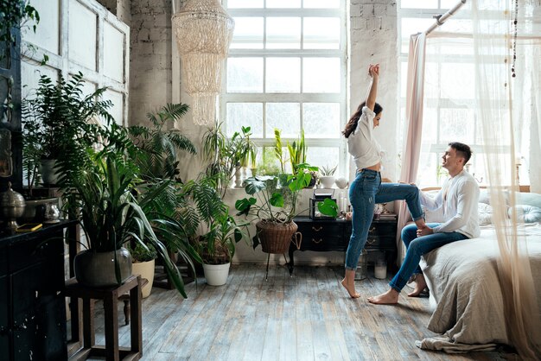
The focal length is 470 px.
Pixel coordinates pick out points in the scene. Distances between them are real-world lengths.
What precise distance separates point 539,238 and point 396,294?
1.15 meters

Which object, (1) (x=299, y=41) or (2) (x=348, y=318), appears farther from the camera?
(1) (x=299, y=41)

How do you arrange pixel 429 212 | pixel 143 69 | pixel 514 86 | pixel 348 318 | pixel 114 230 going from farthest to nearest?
1. pixel 143 69
2. pixel 429 212
3. pixel 348 318
4. pixel 514 86
5. pixel 114 230

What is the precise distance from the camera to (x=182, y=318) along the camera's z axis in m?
3.53

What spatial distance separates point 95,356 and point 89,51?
8.35 feet

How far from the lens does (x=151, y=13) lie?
5.34 meters

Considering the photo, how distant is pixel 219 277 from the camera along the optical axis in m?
4.44

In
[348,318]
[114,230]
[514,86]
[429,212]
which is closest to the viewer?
[114,230]

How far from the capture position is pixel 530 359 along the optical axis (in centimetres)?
269

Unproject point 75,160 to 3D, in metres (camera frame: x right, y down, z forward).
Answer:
(-1.13, -0.12, 2.69)

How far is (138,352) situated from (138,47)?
3726mm

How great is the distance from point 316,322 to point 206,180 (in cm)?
169

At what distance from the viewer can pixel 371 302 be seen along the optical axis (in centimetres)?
388

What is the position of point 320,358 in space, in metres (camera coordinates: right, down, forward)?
(0.30, 1.08, 2.81)

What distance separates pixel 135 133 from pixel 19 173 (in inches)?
55.9

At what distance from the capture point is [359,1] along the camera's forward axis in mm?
5238

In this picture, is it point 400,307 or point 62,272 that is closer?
point 62,272

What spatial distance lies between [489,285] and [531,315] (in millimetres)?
270

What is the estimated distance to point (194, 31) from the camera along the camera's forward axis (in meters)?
3.84

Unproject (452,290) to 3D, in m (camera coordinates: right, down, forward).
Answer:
(1.19, 0.72, 3.04)

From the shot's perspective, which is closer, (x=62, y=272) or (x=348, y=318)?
(x=62, y=272)

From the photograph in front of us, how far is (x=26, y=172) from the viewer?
3080 mm

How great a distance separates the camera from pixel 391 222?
15.9 feet
